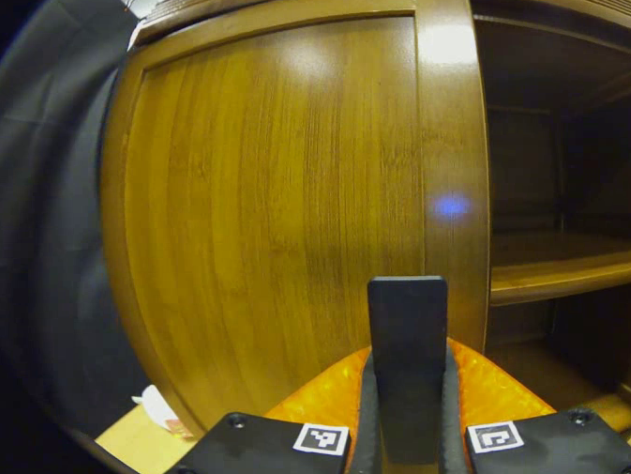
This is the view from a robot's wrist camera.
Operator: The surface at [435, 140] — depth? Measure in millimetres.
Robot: It's 134 millimetres away.
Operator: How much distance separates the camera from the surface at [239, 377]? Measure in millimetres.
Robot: Somewhere near 192 millimetres.
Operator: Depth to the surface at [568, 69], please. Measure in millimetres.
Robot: Depth: 177 millimetres.
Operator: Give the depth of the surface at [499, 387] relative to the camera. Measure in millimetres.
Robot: It's roughly 83 millimetres from the lens.
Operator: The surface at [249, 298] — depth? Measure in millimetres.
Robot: Close to 177 millimetres.
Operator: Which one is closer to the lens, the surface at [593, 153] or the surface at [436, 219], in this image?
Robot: the surface at [436, 219]
